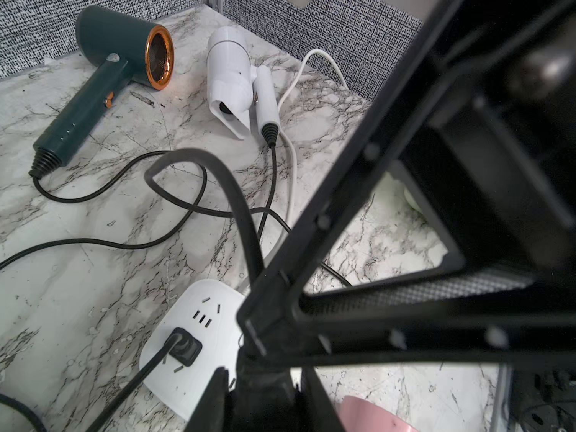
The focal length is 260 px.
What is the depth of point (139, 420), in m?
0.20
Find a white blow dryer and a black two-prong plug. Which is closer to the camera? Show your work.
White blow dryer: at (239, 83), depth ≈ 32.8 cm
Black two-prong plug: at (185, 351), depth ≈ 20.0 cm
Comparison: 20.0 < 32.8
Answer: black two-prong plug
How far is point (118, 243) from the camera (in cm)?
26.1
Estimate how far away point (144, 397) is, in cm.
21.1
